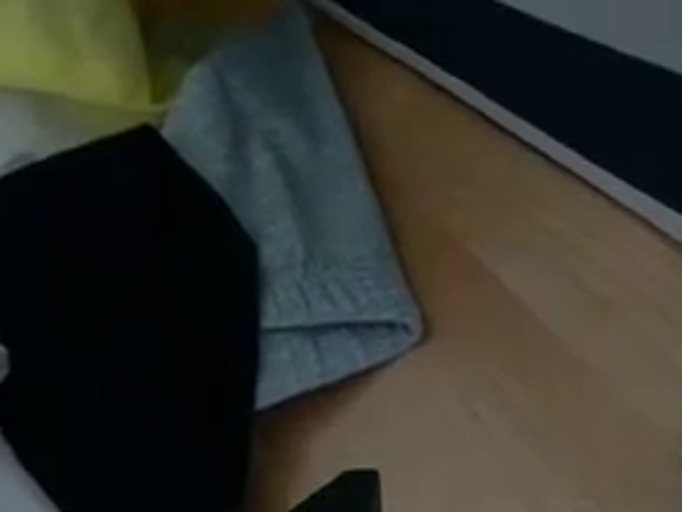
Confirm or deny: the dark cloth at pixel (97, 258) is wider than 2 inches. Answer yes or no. Yes.
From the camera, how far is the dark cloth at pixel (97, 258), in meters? Approximately 0.250 meters.
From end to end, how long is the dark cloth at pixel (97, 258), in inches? Approximately 4.5 inches.
